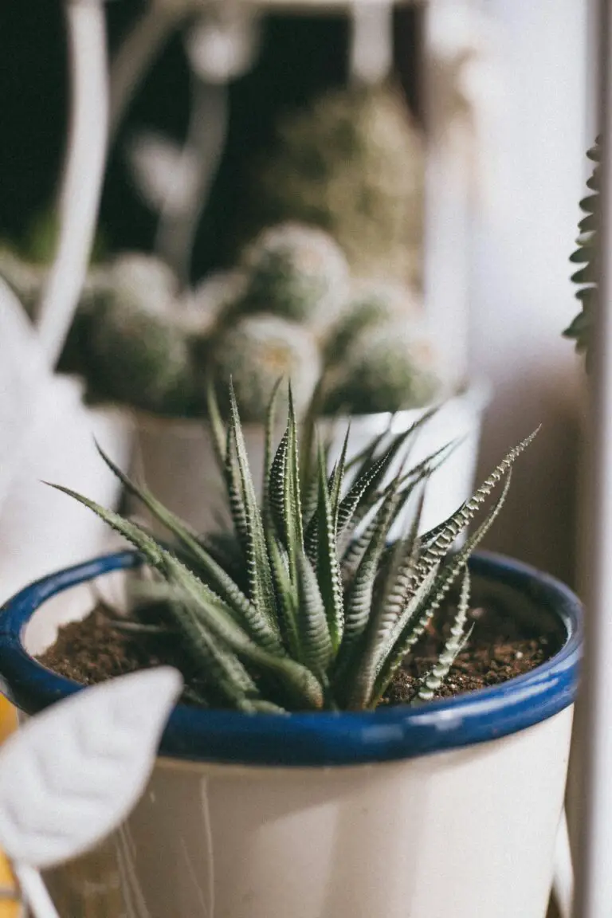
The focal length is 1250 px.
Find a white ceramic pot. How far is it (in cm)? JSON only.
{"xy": [201, 481], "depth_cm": 40.2}
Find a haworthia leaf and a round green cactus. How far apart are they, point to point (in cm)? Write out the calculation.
Haworthia leaf: at (253, 527), depth ~ 25.2 cm
Round green cactus: at (351, 179), depth ~ 51.2 cm
Offset in the image plane ~ 13.1 cm
Depth offset = 51.2 - 25.2 = 26.0 cm
Total distance = sqrt(offset in the image plane**2 + depth offset**2) = sqrt(13.1**2 + 26.0**2) = 29.1 cm
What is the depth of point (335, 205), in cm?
51.4
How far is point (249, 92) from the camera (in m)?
0.569
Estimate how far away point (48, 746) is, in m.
0.211
